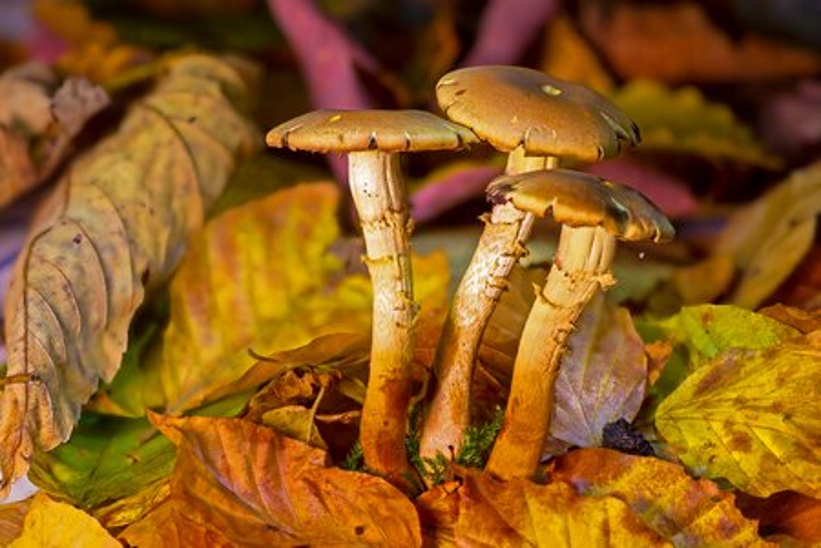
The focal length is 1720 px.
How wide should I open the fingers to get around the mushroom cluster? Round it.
9 centimeters.
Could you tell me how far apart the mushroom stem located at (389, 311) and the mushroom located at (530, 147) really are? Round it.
5 centimeters.
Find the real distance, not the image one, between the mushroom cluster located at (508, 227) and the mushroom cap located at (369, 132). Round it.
4 centimeters.
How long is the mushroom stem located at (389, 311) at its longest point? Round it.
7 centimeters.
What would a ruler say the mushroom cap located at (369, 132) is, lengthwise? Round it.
4 centimeters.
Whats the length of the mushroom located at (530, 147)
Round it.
8 centimeters.
